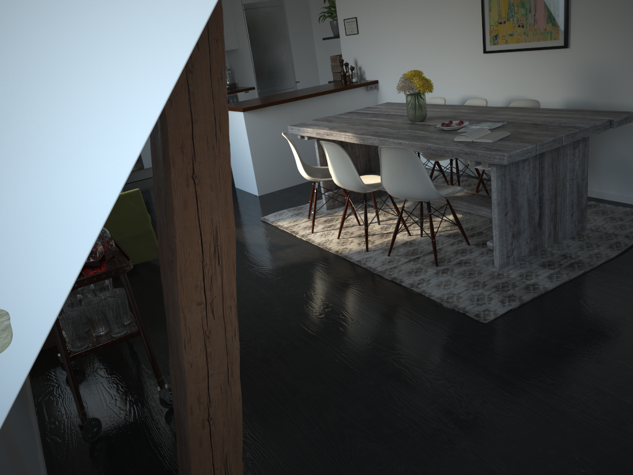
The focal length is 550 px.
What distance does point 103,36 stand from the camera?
2.02 ft

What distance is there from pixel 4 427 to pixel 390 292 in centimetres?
215

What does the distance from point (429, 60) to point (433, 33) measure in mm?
259

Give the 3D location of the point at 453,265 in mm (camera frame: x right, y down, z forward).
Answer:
(867, 174, 3473)

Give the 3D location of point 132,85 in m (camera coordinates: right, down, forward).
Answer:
(-0.22, -0.18, 0.64)

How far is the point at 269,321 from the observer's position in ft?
10.3

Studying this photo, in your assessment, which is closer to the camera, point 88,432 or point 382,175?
point 88,432

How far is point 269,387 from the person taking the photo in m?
2.54

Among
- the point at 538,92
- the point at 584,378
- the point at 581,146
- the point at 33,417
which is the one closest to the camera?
the point at 584,378

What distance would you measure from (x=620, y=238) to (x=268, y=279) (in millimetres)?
2274

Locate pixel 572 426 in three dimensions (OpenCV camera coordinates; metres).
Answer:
(0.95, 0.70, 2.04)

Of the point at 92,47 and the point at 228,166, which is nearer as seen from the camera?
the point at 92,47

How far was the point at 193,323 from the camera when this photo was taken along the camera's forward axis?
1353 millimetres

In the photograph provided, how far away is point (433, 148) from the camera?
10.7 feet

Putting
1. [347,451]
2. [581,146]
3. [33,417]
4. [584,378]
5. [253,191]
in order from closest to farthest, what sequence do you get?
[347,451]
[584,378]
[33,417]
[581,146]
[253,191]

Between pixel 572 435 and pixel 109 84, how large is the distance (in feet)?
6.57

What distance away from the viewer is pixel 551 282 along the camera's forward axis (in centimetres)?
307

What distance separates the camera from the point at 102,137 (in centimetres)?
64

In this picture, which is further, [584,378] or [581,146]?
[581,146]

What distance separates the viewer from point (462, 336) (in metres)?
2.71

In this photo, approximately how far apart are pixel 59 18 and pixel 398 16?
547 centimetres

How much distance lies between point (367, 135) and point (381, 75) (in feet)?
8.23

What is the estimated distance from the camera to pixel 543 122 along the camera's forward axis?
3.38 metres
